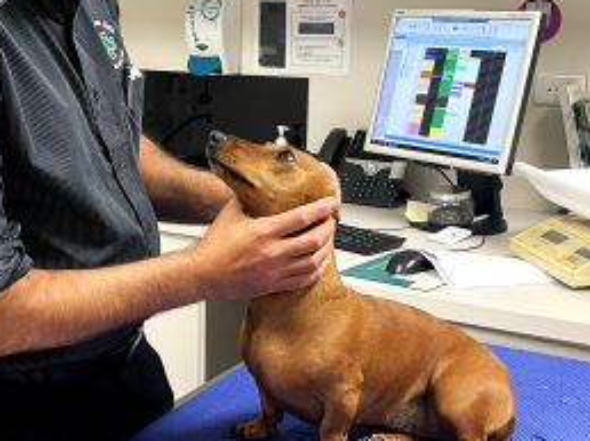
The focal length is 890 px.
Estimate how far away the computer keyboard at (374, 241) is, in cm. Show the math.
Opposite edges: (335, 233), (402, 247)
Actual size ~ 14.5 cm
Size in pixels = sqrt((402 - 335)**2 + (247 - 233)**2) = 68 px
Distance = focal length * actual size / size in pixels = 890 * 14.5 / 68 = 189.8 cm
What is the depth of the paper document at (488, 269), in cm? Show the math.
Opposite edges: (435, 271), (550, 277)
Actual size ~ 21.7 cm
Size in pixels = sqrt((550 - 435)**2 + (277 - 271)**2) = 115 px
Distance = focal length * actual size / size in pixels = 890 * 21.7 / 115 = 167.9 cm
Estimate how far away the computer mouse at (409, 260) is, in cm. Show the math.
Opposite edges: (385, 269), (433, 265)
Actual size ~ 9.4 cm
Size in pixels = sqrt((433 - 385)**2 + (269 - 265)**2) = 48 px
Distance = focal length * actual size / size in pixels = 890 * 9.4 / 48 = 174.3 cm
